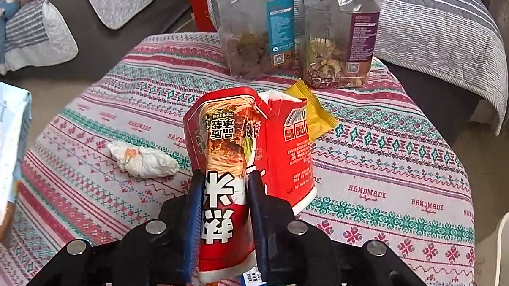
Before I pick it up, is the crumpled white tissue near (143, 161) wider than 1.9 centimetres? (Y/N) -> Y
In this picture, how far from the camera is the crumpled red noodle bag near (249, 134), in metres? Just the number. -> 0.12
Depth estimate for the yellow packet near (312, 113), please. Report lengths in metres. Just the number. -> 0.29
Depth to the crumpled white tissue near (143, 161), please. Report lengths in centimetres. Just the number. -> 26
